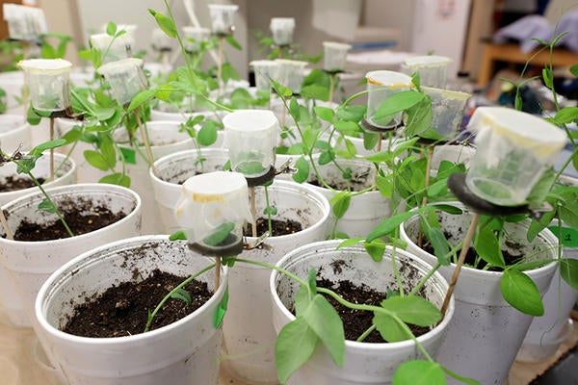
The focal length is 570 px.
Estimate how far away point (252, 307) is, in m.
0.413
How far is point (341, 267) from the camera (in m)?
0.401
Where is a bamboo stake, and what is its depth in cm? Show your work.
Pixel: (460, 262)
Opposite edges: (441, 316), (477, 213)
Apparent span = √((477 - 441)² + (316 - 213)²) = 109 px
True span ≈ 5.8 cm
Depth = focal length · true span / apparent span = 570 · 5.8 / 109 = 30.3 cm
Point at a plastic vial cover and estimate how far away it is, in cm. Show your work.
Pixel: (511, 153)
Opposite edges: (485, 198), (533, 115)
Apparent span = √((533 - 485)² + (198 - 115)²) = 96 px
True span ≈ 4.6 cm
Depth = focal length · true span / apparent span = 570 · 4.6 / 96 = 27.3 cm
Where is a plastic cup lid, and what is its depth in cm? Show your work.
Pixel: (519, 129)
Opposite edges: (473, 114), (564, 144)
Apparent span = √((564 - 473)² + (144 - 114)²) = 96 px
True span ≈ 4.4 cm
Depth = focal length · true span / apparent span = 570 · 4.4 / 96 = 26.1 cm
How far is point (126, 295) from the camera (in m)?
0.392
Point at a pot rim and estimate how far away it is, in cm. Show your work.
Pixel: (86, 264)
Opposite edges: (36, 300), (226, 281)
Apparent span = √((226 - 36)² + (300 - 281)²) = 191 px
True span ≈ 12.4 cm
Depth = focal length · true span / apparent span = 570 · 12.4 / 191 = 37.0 cm
